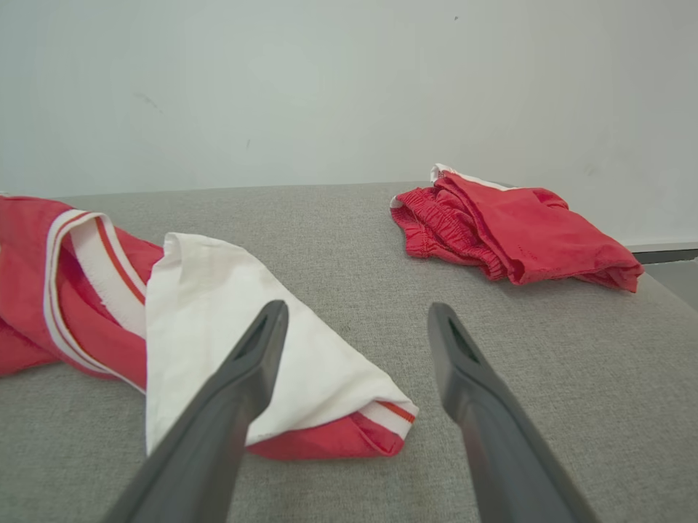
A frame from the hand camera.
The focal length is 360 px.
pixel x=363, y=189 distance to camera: 17.0 in
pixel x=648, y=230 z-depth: 33.4 in
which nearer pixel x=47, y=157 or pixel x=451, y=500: pixel x=451, y=500
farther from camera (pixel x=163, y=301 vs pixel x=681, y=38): pixel x=681, y=38
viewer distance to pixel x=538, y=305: 9.7 in
